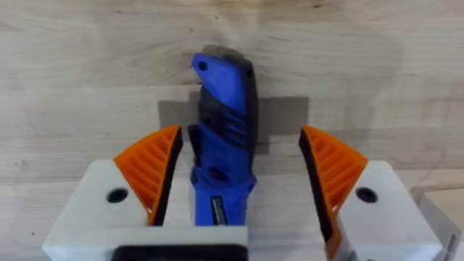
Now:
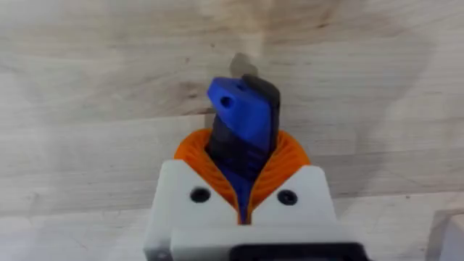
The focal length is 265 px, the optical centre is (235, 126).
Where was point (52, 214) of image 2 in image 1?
[40, 184]
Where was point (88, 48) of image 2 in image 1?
[94, 11]
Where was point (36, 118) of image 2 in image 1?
[33, 81]
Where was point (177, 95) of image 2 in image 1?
[179, 64]
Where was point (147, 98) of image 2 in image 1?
[149, 66]
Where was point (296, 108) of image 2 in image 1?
[291, 83]
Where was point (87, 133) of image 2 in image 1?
[85, 99]
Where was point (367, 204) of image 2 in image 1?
hidden
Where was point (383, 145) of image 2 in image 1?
[367, 123]
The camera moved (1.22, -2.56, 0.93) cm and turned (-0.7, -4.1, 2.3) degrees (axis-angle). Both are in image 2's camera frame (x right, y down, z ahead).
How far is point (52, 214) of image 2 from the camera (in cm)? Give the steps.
In image 1: (40, 184)
Lens distortion: small
With the camera's turn undone = (40, 184) rotated by (0.7, 4.1, -2.3) degrees = (71, 185)
Shift in y = 185 − 214 = -29 px
Pixels from centre = 185 − 126 = 59 px
Depth = (focal length × move down − pixels from centre × move ahead) / shift = (265 × (-2.56) − 59 × 0.93) / (-29) = (-678.4 − 54.87) / (-29) = -733.27 / (-29) = 25.3 cm
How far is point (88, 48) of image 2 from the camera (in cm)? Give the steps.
In image 1: (94, 11)
Lens distortion: small
With the camera's turn undone = (94, 11) rotated by (0.7, 4.1, -2.3) degrees = (112, 16)
Shift in y = 16 − 48 = -32 px
Pixels from centre = 16 − 126 = -110 px
Depth = (focal length × move down − pixels from centre × move ahead) / shift = (265 × (-2.56) − (-110) × 0.93) / (-32) = (-678.4 − (-102.3)) / (-32) = -576.1 / (-32) = 18.0 cm
